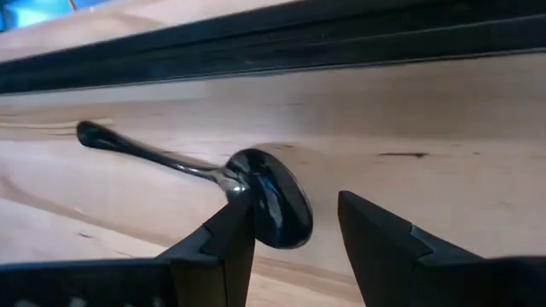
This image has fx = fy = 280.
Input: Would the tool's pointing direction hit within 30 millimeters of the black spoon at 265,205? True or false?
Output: True
